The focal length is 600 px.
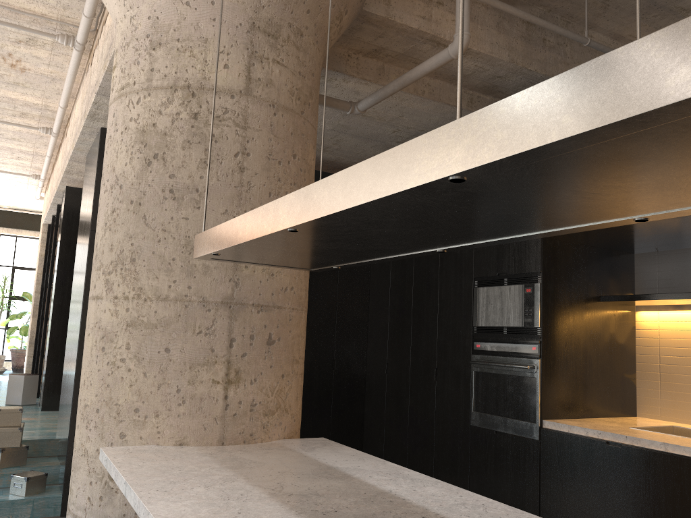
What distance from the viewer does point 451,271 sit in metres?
4.90

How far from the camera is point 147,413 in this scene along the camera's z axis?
2.49m

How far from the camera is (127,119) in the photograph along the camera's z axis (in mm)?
2755

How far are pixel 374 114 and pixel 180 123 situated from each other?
2286 millimetres

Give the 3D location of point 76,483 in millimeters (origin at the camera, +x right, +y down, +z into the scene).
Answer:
(-1182, 989, 2631)

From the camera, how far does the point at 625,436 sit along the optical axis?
3429 mm

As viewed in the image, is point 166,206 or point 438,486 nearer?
point 438,486

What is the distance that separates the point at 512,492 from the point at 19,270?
11.3 metres

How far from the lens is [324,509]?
65.9 inches

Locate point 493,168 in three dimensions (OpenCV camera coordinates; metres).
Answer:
(0.23, -0.14, 0.92)

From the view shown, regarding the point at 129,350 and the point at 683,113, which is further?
the point at 129,350

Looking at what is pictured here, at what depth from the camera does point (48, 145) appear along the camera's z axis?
24.9 feet

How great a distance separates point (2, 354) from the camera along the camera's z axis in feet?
38.9

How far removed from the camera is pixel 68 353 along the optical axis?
5186 mm

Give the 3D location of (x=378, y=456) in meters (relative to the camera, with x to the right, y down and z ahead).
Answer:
(0.30, 1.82, 5.53)

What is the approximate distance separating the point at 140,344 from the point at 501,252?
2787 mm

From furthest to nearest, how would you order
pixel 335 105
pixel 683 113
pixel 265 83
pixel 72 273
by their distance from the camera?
pixel 72 273 → pixel 335 105 → pixel 265 83 → pixel 683 113

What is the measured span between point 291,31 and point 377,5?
0.85m

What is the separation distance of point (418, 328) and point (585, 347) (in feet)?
4.72

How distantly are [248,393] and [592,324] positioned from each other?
2755 mm

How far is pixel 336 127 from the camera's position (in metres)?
5.00

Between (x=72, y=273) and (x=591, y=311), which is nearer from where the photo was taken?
(x=591, y=311)

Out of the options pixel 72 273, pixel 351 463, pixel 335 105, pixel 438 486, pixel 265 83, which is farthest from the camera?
pixel 72 273
